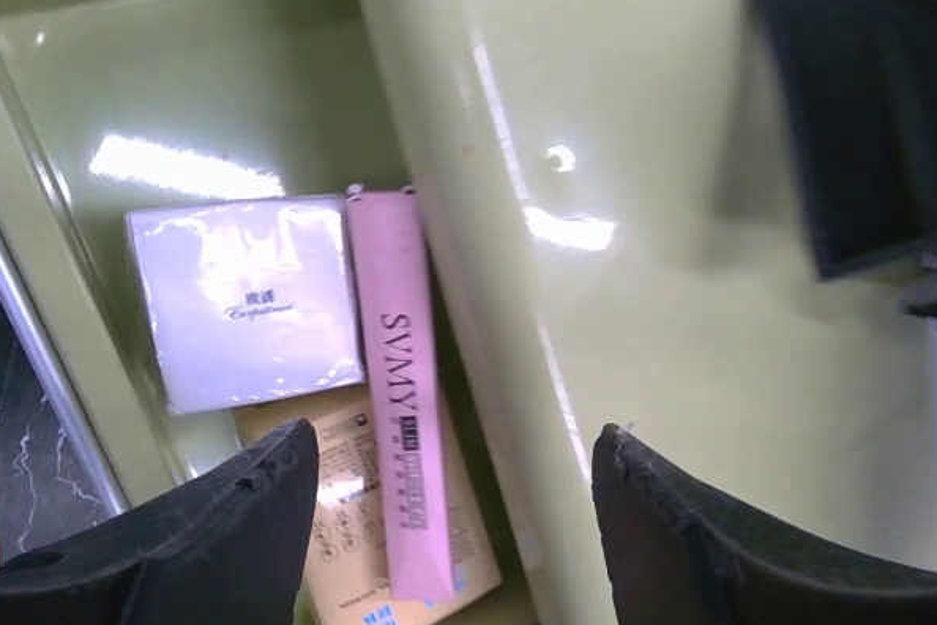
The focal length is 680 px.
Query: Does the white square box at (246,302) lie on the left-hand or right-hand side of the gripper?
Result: It's left for the white square box at (246,302).
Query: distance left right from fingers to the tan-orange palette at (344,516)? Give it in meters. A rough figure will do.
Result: Approximately 0.04 meters left.
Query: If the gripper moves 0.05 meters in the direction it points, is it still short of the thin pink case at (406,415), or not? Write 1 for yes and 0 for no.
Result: 0
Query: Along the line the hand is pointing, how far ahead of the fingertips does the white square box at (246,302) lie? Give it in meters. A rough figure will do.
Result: 0.05 meters ahead.
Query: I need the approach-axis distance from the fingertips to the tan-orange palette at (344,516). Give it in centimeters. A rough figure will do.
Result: The tan-orange palette at (344,516) is 2 centimeters ahead.
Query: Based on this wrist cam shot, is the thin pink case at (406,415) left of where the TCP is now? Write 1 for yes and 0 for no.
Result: 1
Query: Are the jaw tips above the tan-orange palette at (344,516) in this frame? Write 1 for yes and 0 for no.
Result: 1.
